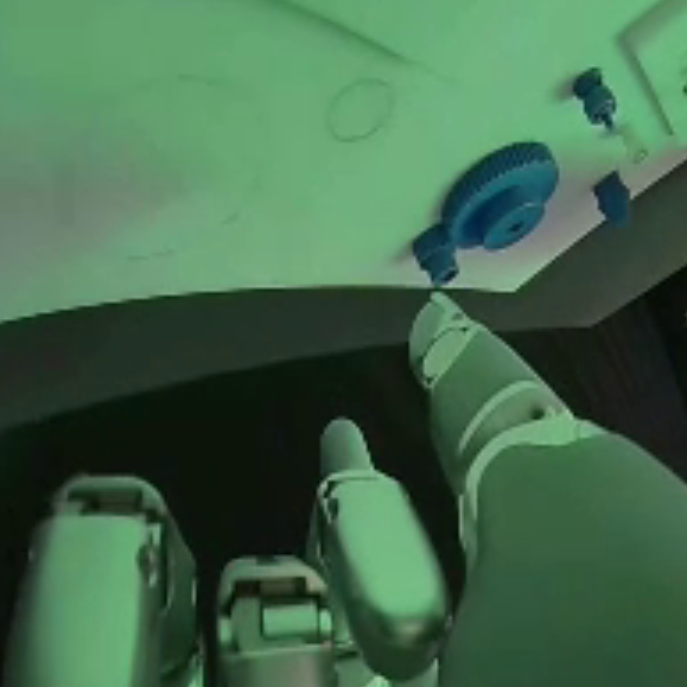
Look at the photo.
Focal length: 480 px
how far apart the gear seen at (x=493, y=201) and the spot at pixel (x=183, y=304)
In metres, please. roughly 0.14 metres
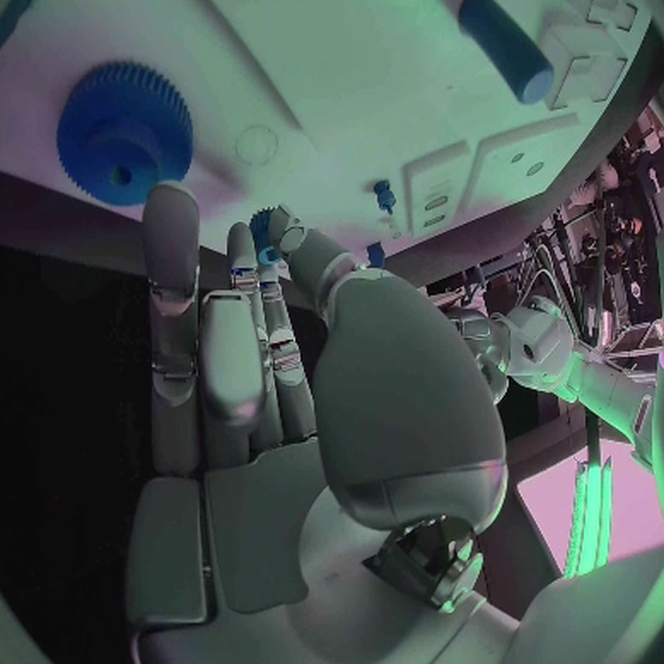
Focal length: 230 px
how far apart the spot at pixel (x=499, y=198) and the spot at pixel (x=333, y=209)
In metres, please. roughly 0.21 metres
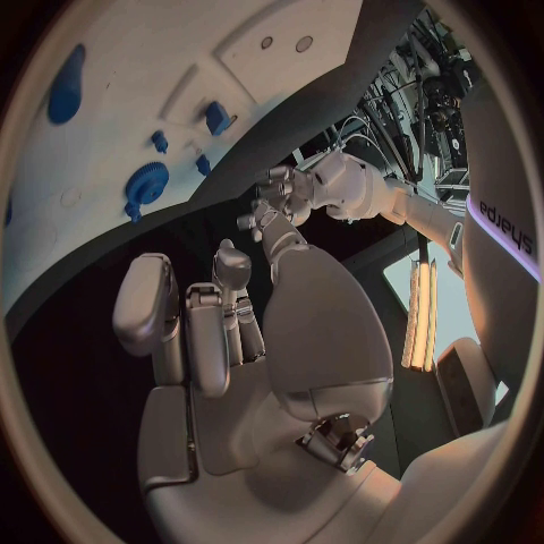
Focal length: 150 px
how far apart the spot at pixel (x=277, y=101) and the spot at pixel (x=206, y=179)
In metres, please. roughly 0.20 metres
